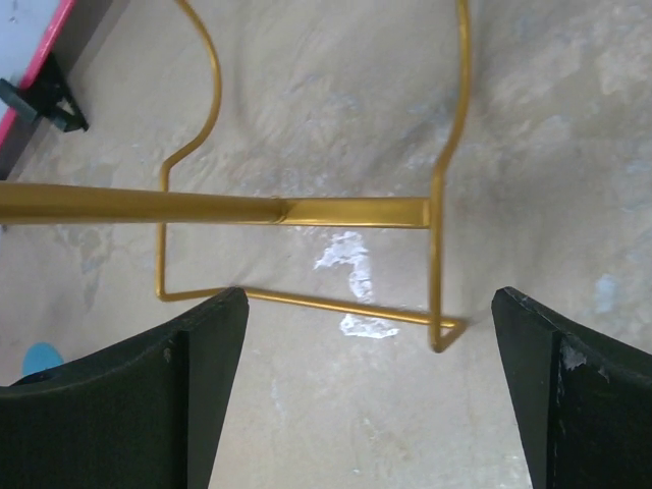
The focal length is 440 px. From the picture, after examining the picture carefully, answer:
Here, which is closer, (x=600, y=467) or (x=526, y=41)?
(x=600, y=467)

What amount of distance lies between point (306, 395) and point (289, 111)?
16.1cm

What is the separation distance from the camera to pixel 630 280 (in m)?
0.164

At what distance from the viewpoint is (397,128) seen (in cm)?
21.6

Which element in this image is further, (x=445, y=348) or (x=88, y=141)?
(x=88, y=141)

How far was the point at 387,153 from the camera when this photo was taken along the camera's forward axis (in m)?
0.220

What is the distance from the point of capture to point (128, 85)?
12.78 inches

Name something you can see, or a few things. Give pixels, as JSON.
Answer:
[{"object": "wine glass rack", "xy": [341, 211]}]

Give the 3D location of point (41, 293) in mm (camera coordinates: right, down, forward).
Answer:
(-243, 43, 404)

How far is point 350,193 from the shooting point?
23.3 centimetres

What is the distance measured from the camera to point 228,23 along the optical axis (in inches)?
10.72

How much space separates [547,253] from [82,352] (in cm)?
36.0

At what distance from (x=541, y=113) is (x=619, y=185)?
0.144ft

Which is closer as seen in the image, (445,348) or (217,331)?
(217,331)

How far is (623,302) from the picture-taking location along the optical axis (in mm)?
165

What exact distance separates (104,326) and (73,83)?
187 millimetres

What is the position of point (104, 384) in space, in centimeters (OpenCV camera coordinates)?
(-3.6, 2.3, 7.6)

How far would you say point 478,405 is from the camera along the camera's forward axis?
7.90 inches
